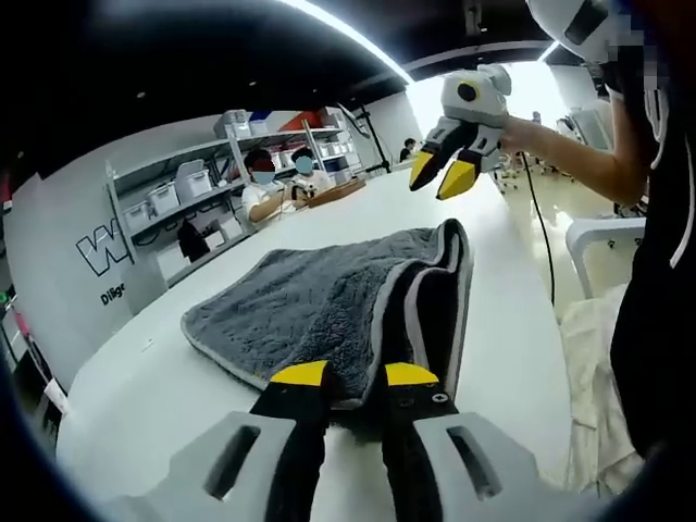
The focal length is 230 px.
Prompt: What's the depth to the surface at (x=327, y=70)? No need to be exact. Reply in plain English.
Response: I'd say 3022 mm.

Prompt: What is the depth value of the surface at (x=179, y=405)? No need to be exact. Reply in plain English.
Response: It's about 147 mm away.

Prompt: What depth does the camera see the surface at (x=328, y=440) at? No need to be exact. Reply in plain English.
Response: Somewhere near 101 mm.

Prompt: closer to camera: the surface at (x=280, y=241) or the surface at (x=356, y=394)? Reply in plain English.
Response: Should be the surface at (x=356, y=394).

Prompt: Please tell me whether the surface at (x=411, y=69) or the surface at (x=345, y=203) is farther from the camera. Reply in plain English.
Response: Farther: the surface at (x=411, y=69)

